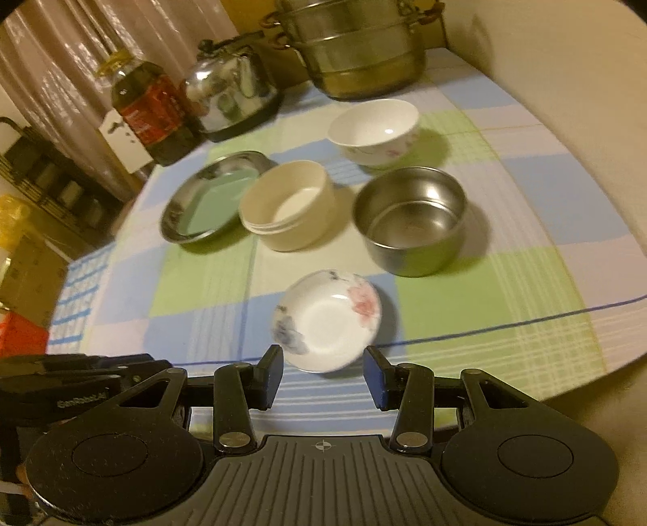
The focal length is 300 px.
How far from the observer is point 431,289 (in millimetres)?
272

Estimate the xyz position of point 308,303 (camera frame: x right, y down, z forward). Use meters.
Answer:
(-0.014, 0.024, 0.302)

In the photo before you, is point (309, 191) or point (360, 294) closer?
point (360, 294)

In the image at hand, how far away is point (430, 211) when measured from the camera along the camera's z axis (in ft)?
1.033

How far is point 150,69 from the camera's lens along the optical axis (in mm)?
507

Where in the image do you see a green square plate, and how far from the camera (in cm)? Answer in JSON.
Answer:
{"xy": [216, 200], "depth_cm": 49.6}

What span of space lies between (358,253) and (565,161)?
1.047 ft

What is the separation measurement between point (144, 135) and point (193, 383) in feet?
2.522

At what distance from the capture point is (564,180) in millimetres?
271

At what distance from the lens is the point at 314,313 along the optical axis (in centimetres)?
29.8

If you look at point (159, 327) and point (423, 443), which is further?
point (159, 327)

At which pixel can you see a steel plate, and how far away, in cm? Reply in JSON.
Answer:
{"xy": [178, 229], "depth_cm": 46.7}

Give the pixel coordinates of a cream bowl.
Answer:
[289,206]

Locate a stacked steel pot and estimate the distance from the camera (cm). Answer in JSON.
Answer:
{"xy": [364, 53], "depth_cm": 42.5}

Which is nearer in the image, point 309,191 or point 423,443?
point 423,443

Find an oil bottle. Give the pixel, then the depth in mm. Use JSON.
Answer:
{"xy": [150, 109], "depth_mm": 556}

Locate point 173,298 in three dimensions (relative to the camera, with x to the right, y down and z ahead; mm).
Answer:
(-215, 27, 401)

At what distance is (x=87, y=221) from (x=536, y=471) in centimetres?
263.4

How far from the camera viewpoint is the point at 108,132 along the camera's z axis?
1.253 meters

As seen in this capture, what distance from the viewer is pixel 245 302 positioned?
349 millimetres

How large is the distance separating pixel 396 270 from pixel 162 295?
1.118ft

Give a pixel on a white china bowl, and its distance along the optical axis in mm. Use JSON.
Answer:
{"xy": [374, 130], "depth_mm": 390}

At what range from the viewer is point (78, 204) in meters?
1.743
